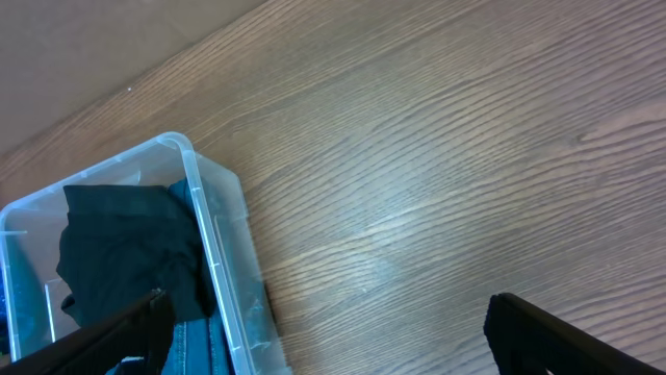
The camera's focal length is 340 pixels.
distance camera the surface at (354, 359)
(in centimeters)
41.6 cm
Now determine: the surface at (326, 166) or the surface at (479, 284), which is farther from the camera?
The surface at (326, 166)
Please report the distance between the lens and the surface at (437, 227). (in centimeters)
41.2 cm
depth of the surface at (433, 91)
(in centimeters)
43.6 cm
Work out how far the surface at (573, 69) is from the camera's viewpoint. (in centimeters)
39.7 cm
